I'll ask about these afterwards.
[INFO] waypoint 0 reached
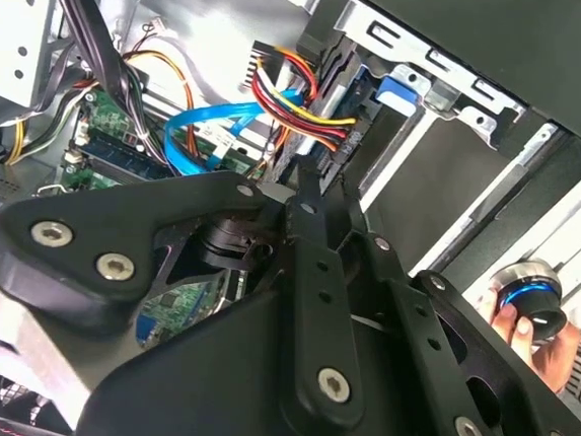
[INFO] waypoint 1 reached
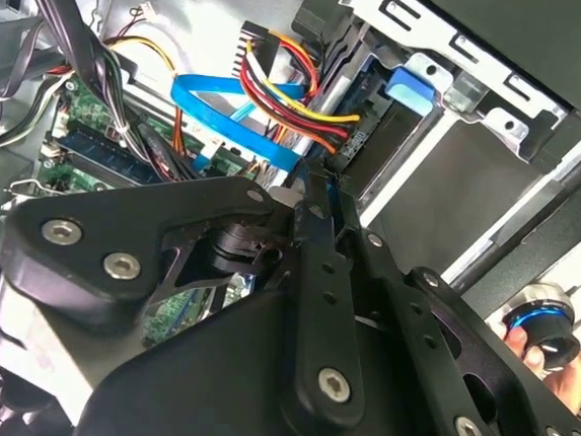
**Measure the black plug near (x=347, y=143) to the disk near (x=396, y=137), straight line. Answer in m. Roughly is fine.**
0.02

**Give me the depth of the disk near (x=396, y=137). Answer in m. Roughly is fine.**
0.15

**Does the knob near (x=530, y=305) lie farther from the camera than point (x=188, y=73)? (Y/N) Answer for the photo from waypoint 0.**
Y

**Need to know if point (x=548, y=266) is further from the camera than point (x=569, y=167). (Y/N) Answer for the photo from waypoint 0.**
Y

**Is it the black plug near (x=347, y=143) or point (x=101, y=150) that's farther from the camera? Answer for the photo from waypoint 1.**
point (x=101, y=150)

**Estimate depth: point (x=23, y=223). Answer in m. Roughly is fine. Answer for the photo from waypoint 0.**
0.07

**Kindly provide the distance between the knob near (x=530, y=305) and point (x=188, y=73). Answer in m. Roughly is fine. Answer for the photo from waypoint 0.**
0.38

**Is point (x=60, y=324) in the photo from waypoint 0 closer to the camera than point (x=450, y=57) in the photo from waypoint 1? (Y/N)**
Y

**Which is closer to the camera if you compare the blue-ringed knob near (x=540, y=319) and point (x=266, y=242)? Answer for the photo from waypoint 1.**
point (x=266, y=242)

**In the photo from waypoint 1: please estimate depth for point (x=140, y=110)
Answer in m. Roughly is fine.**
0.30

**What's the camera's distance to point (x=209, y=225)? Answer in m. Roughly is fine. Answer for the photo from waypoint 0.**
0.10

